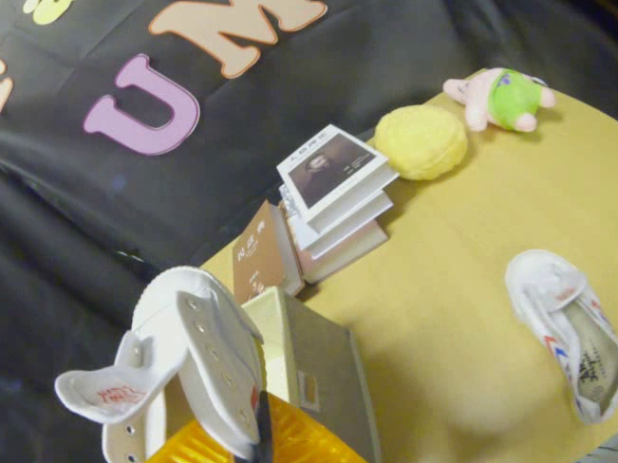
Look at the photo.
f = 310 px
Ranking the storage box located at <322, 378> and the brown book located at <259, 259> by depth, the farther comes out as the brown book.
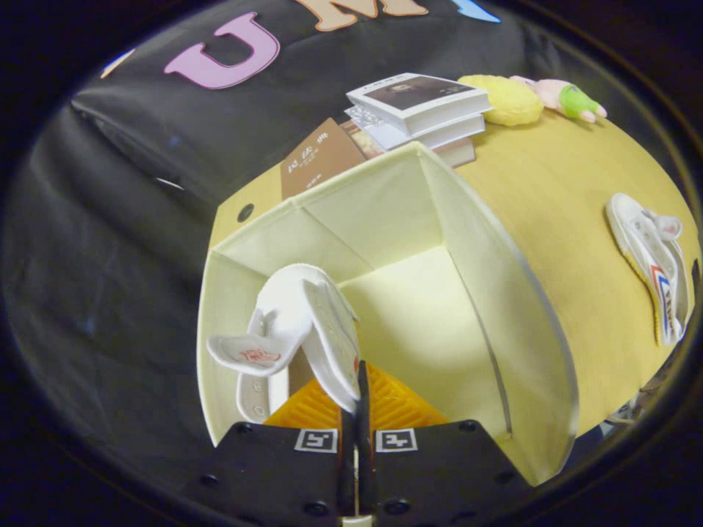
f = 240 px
Ranking the brown book located at <318, 157> and the surface at <553, 299> by depth, the farther comes out as the brown book located at <318, 157>.
